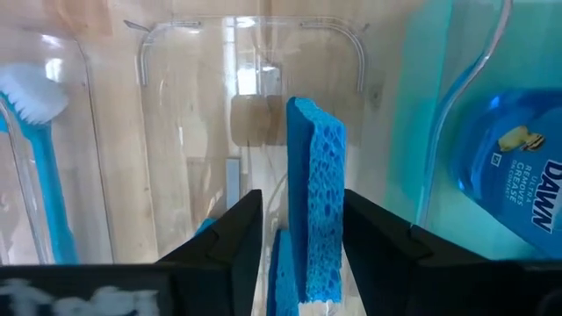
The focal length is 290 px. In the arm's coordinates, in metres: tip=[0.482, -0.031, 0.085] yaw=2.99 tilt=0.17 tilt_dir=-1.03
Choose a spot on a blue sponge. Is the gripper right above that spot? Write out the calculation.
Blue sponge: at (317, 202)
Where the gripper would land: (307, 204)
Error right in the picture ≈ 0.003 m
Error up in the picture ≈ 0.010 m
Picture right, in the arm's axes = (cos(yaw), sin(yaw)) = (cos(2.99), sin(2.99)) = (-0.989, 0.151)
Picture up, in the arm's axes = (-sin(yaw), cos(yaw)) = (-0.151, -0.989)
Move = error right · picture right + error up · picture up = 0.003 · (-0.989, 0.151) + 0.010 · (-0.151, -0.989) = (-0.004, -0.009) m
New position = tip + move = (0.482, -0.031) + (-0.004, -0.009) = (0.478, -0.040) m
Length of the move = √((-0.004)² + (-0.009)²) = 0.010 m
Lined up (within 0.02 m)? 0.010 < 0.02, so yes
